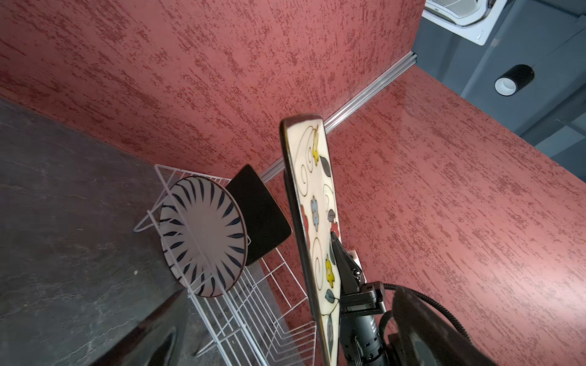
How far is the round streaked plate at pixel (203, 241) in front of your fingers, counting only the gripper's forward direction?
about 22.9 cm

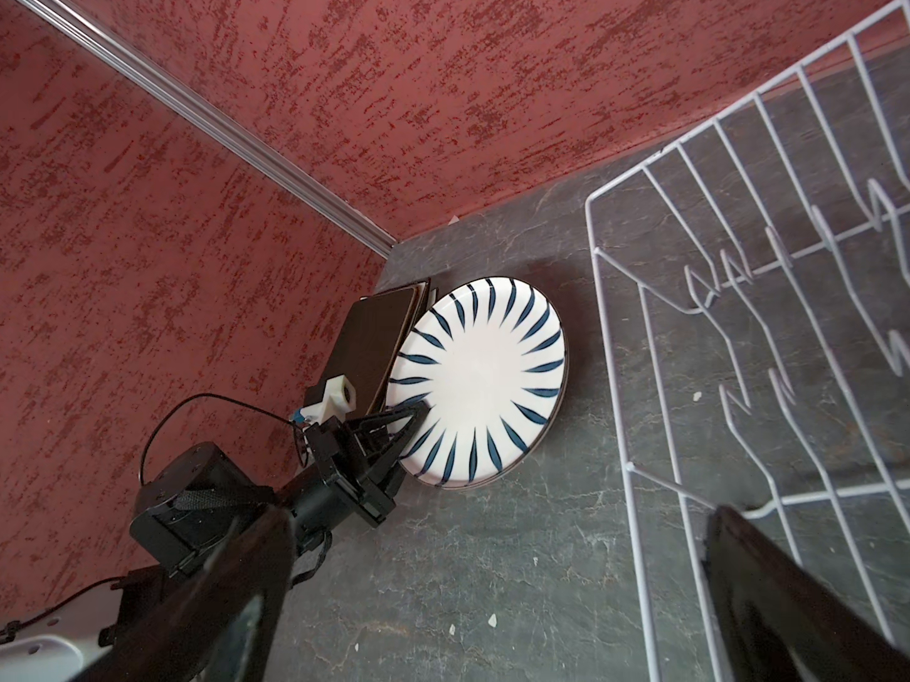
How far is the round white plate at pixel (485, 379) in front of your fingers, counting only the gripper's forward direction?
about 28.6 cm

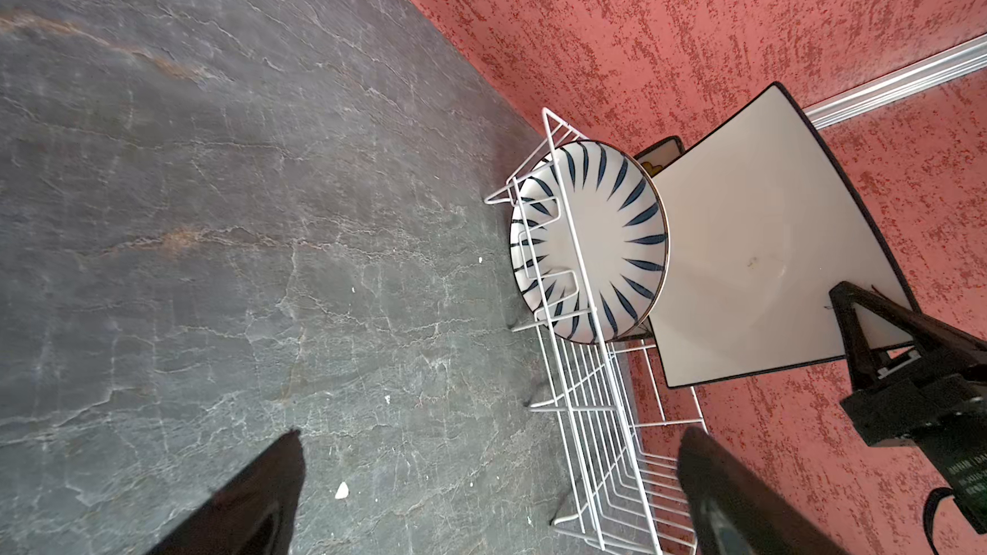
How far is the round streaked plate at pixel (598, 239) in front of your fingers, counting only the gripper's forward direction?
about 28.7 cm

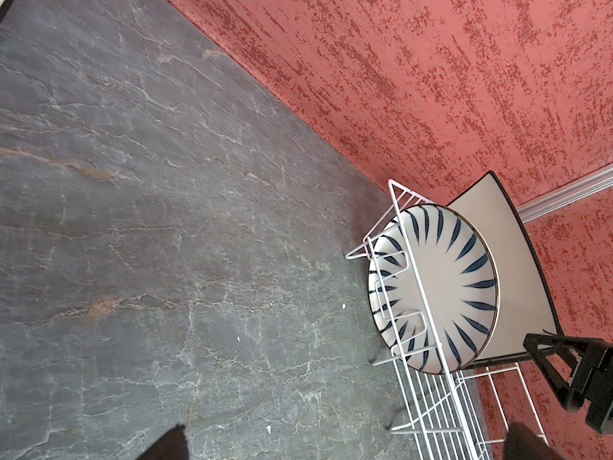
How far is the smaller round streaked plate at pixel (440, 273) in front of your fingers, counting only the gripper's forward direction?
about 28.6 cm

